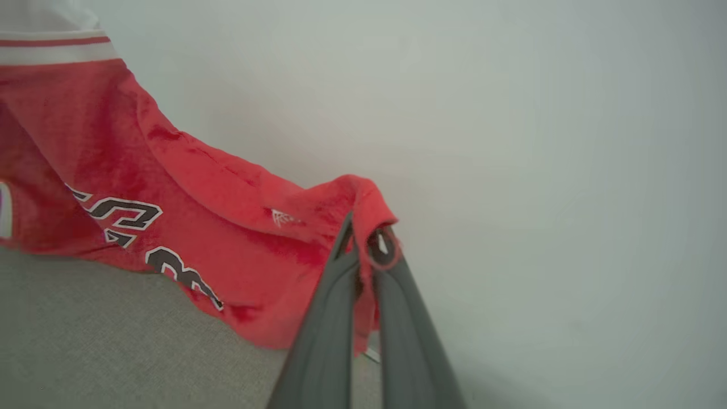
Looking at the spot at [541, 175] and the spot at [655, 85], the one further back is the spot at [541, 175].
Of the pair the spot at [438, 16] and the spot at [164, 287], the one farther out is the spot at [164, 287].
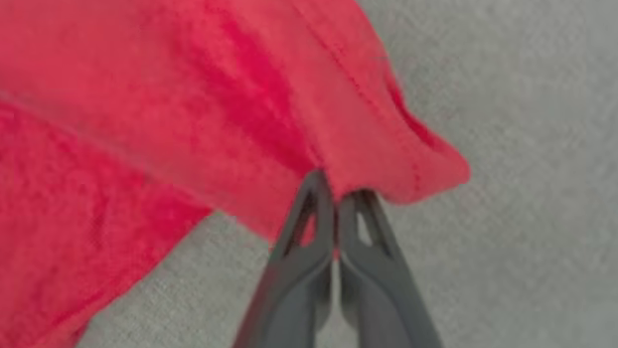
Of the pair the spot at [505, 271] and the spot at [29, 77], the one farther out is the spot at [505, 271].
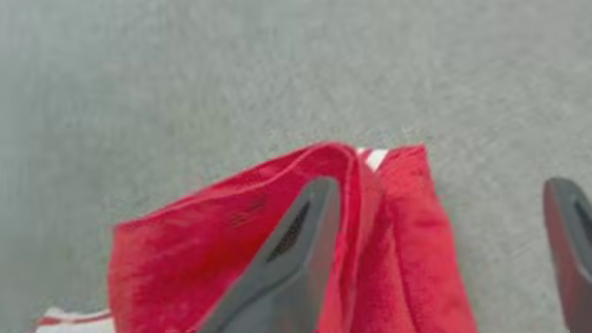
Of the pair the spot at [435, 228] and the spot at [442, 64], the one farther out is the spot at [442, 64].
